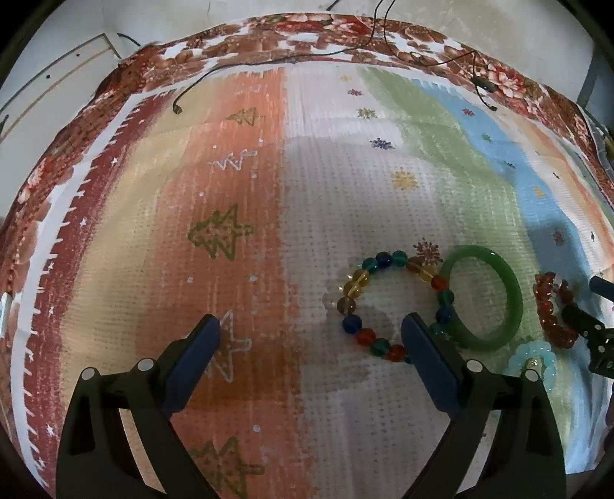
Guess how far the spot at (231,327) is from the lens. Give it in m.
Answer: about 0.110 m
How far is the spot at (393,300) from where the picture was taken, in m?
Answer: about 0.120 m
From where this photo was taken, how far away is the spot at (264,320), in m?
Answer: about 0.113 m
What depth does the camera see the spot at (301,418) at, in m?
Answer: about 0.089 m
